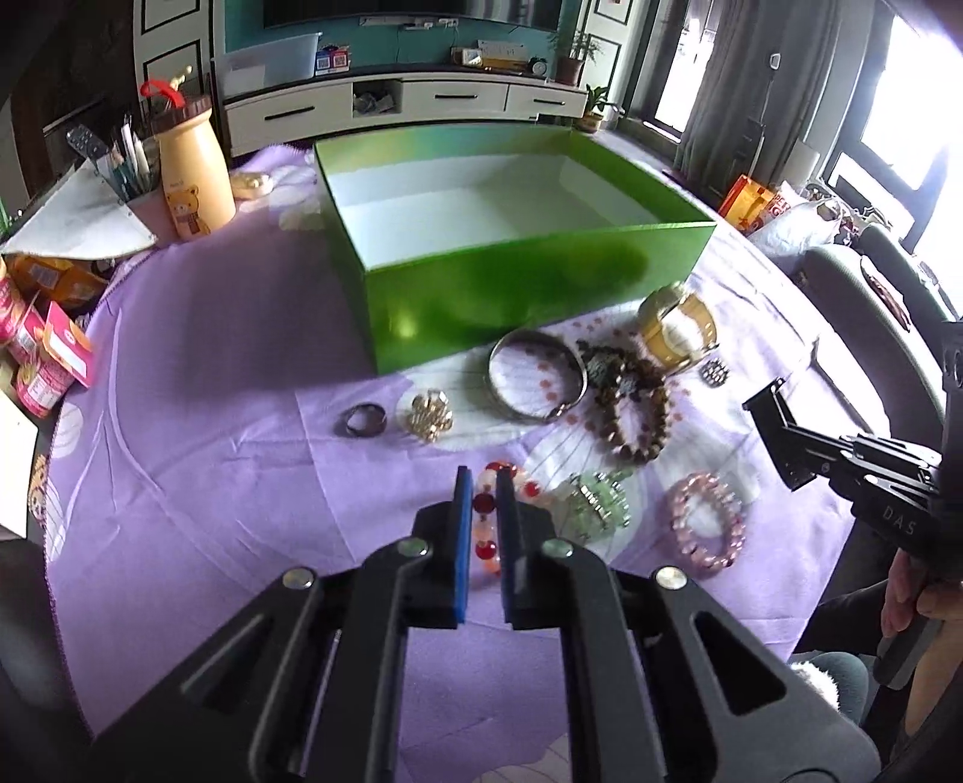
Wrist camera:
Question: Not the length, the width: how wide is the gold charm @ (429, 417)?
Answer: I'd estimate 2.4 cm.

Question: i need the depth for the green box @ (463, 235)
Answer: It's 28.9 cm away.

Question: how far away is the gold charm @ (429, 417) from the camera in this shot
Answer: Estimated at 18.0 cm.

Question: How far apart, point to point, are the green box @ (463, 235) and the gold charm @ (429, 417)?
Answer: Roughly 17.7 cm.

